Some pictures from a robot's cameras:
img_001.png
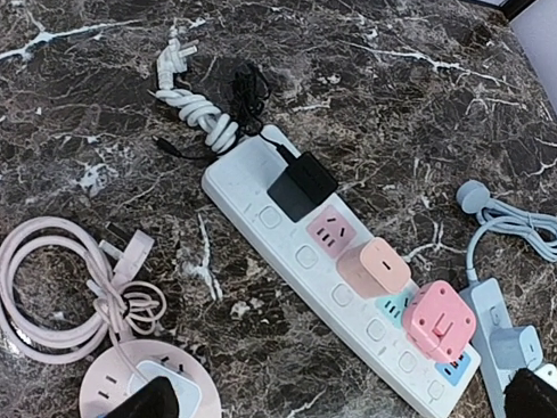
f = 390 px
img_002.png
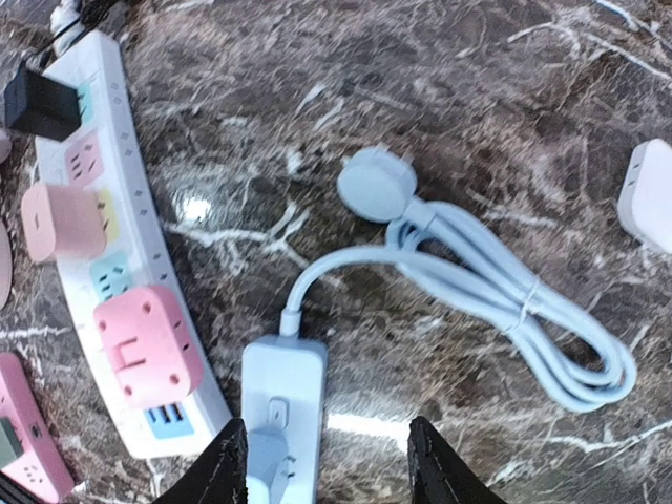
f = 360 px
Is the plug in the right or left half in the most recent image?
left
